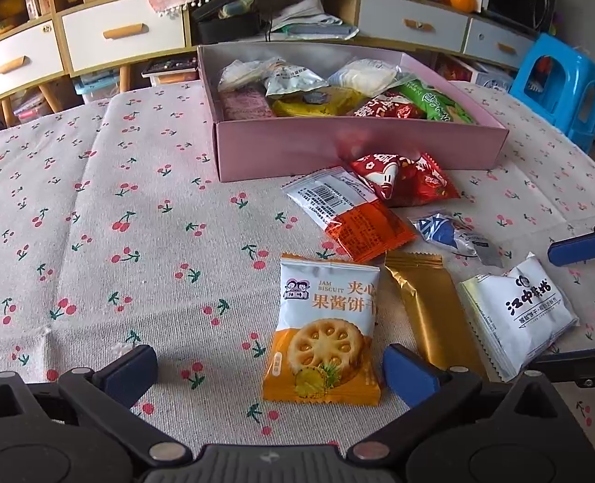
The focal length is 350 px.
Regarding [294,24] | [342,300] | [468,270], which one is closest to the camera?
[342,300]

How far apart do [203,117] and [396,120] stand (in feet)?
0.557

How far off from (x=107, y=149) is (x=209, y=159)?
0.095 meters

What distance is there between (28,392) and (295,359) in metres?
0.101

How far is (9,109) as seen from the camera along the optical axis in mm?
806

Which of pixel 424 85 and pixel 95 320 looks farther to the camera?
pixel 424 85

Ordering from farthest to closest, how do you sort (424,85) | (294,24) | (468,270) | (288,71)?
1. (294,24)
2. (424,85)
3. (288,71)
4. (468,270)

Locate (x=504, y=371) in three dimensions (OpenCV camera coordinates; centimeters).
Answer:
(10.9, 6.4, 14.6)

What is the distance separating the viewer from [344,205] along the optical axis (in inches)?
7.85

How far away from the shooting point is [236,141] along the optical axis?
0.203m

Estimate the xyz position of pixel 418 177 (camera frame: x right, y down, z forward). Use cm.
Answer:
(8.1, -4.4, 21.9)

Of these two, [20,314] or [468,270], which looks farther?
[468,270]

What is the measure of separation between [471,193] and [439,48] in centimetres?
116.6

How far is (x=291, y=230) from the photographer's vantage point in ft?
0.656

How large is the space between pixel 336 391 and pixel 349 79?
0.941 ft

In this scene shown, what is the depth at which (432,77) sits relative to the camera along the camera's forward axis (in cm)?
33.5

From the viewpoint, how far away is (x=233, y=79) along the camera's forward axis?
0.832 ft

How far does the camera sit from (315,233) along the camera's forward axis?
19.9 centimetres

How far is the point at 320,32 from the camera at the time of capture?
947mm

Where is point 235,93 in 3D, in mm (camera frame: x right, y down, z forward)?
(-48, -120, 258)

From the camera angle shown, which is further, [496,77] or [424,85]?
[496,77]

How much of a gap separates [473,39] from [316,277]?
1.414 metres

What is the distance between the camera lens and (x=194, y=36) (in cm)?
88.0
